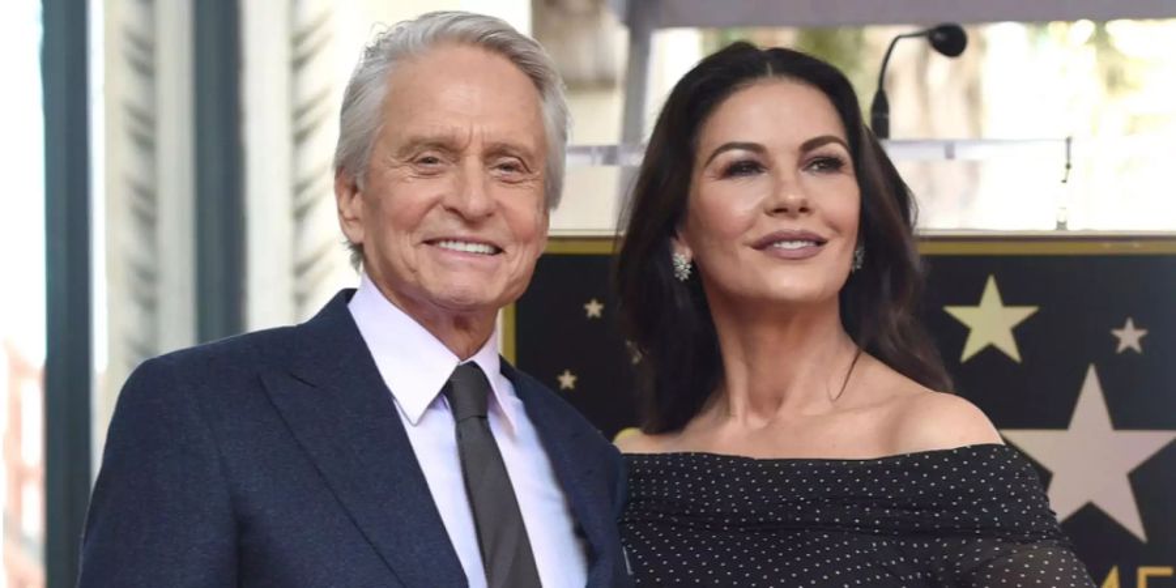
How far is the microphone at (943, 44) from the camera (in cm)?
370.9
